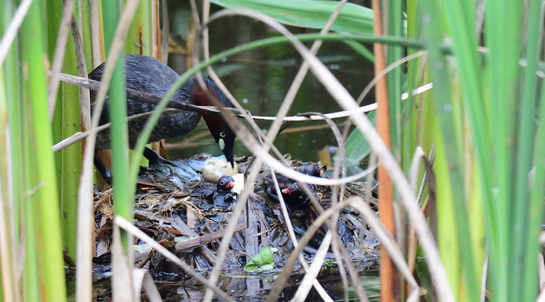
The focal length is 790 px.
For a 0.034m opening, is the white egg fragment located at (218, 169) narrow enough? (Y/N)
Y

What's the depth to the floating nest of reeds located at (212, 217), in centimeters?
75.0cm

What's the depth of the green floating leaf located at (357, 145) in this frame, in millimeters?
763mm

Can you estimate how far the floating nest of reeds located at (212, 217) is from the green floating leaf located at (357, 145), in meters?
0.155m

